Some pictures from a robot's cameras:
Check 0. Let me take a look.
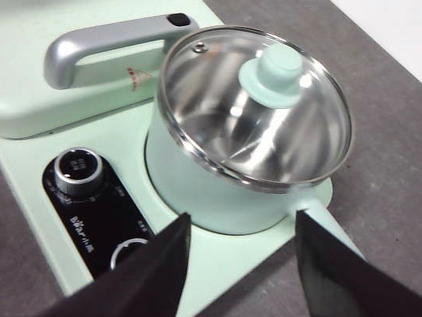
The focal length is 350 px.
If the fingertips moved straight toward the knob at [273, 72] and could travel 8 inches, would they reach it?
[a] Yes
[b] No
[a] Yes
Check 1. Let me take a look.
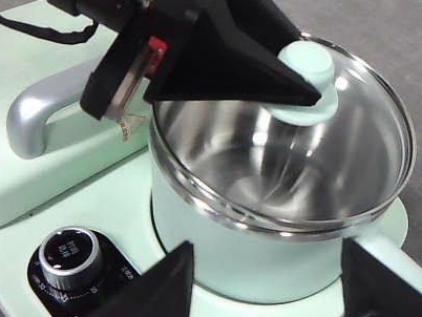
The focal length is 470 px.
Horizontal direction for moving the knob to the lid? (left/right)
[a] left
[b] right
[b] right
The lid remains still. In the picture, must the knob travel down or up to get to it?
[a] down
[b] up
[b] up
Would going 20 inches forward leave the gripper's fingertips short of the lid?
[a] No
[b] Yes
[a] No
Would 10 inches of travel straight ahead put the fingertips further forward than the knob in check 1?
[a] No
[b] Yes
[b] Yes
